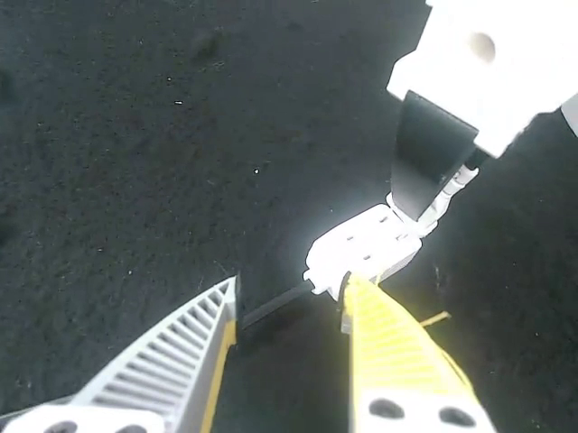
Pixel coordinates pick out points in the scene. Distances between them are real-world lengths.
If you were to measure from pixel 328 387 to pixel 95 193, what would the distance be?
14.2cm

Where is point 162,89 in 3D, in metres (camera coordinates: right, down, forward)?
(-0.070, -0.072, 0.246)

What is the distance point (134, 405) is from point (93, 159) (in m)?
0.166

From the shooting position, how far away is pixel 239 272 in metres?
0.193

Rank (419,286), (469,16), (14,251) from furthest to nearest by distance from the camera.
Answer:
(419,286) → (14,251) → (469,16)

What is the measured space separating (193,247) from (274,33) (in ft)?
0.569

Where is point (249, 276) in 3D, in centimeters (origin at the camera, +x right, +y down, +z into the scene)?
(-1.4, 3.1, 19.3)

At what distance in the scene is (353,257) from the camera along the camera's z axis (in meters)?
0.172

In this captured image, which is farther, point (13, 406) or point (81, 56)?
point (81, 56)

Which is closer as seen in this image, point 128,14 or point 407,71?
point 407,71

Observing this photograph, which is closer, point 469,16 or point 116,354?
point 469,16

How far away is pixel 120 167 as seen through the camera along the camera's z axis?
21.3 cm

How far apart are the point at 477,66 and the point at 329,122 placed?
5.85 inches

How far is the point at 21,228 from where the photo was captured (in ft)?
0.617

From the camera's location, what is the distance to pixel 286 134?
0.793 ft

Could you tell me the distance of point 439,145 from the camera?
0.408 feet

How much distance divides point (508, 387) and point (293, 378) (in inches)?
3.81

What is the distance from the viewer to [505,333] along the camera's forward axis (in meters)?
0.197

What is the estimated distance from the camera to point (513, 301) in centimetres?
20.6

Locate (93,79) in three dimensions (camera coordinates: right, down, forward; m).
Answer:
(-0.109, -0.077, 0.242)

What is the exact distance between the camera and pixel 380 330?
3.90 inches

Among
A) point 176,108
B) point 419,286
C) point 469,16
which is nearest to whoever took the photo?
point 469,16

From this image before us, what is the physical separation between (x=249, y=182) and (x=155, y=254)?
62mm
